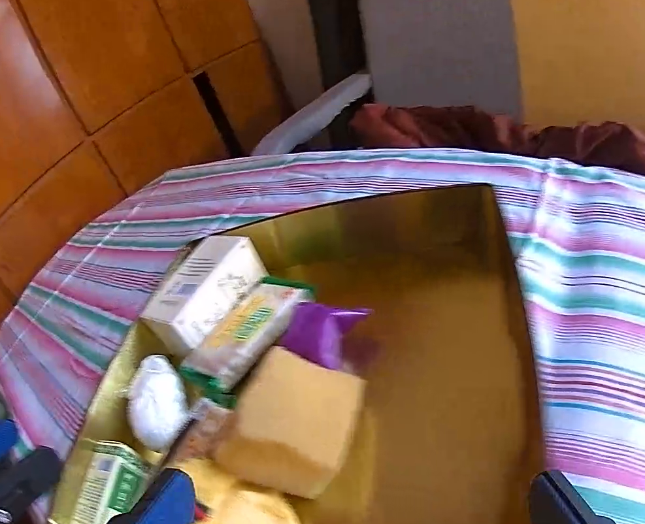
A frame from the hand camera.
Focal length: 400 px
**Camera-to-surface at (423, 41) range?
A: 49.1 cm
B: 140.2 cm
C: 83.0 cm**
C

**Along the viewing direction, how far away is the surface at (69, 483)?
A: 19.2 cm
B: 10.6 cm**
A

**How much is the distance from the surface at (102, 296) to the surface at (69, 483)?
A: 32.8 cm
B: 49.4 cm**
A

**Say whether the surface at (102, 296) sits closer to the lens than the surface at (312, 469) does.
A: Yes
B: No**
B

